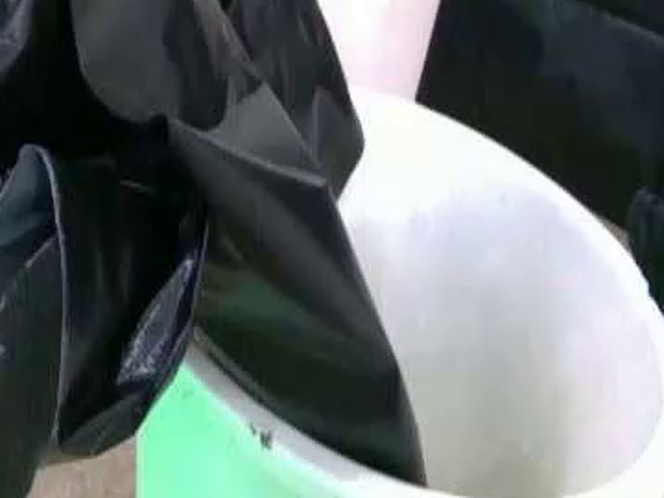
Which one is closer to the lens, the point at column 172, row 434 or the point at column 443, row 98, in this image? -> point at column 172, row 434
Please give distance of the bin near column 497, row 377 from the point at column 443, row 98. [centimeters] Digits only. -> 21.3
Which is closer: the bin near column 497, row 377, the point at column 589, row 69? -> bin near column 497, row 377
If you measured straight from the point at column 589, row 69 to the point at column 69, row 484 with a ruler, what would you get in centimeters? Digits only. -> 46.2
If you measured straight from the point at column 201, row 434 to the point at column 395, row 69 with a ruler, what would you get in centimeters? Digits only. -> 48.7
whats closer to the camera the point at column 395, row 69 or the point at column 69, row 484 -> point at column 69, row 484
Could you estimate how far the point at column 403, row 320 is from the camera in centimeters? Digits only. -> 42.1
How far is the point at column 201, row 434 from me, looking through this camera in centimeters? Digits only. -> 21.1
